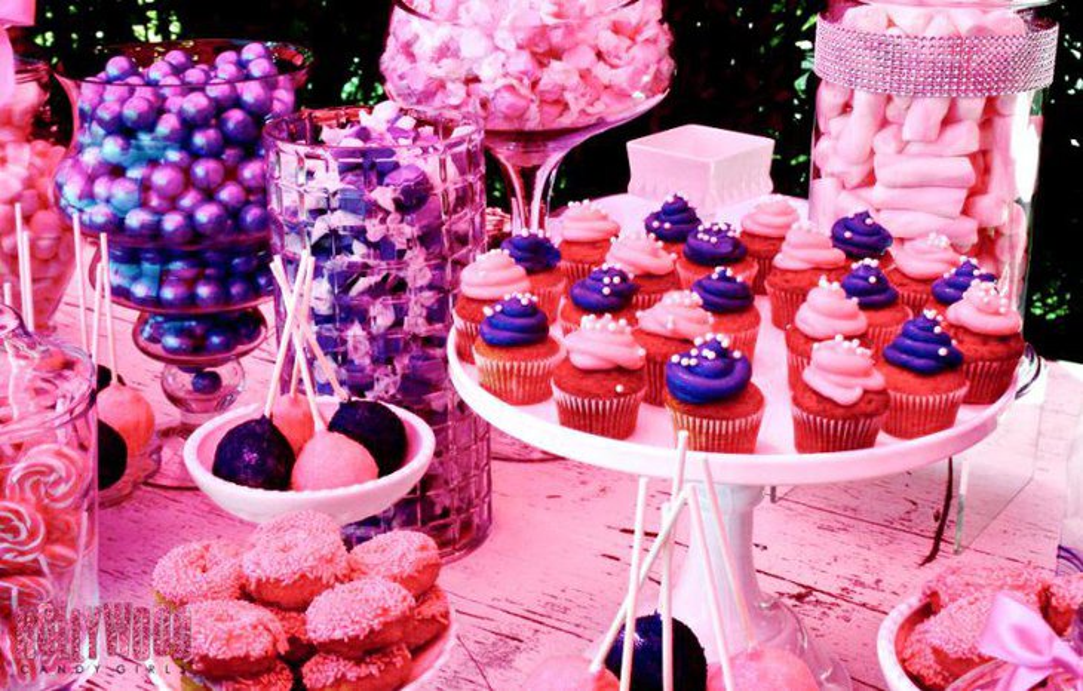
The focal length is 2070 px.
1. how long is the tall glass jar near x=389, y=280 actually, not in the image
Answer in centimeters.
26.9cm.
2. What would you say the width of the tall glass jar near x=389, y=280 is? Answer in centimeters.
12.5cm.
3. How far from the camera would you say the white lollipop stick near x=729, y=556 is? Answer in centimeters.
94.5cm.
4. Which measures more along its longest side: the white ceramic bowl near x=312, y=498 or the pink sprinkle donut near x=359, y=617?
The white ceramic bowl.
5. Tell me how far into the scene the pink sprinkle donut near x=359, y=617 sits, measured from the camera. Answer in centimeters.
98.4cm.
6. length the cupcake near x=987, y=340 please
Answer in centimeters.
6.8cm.
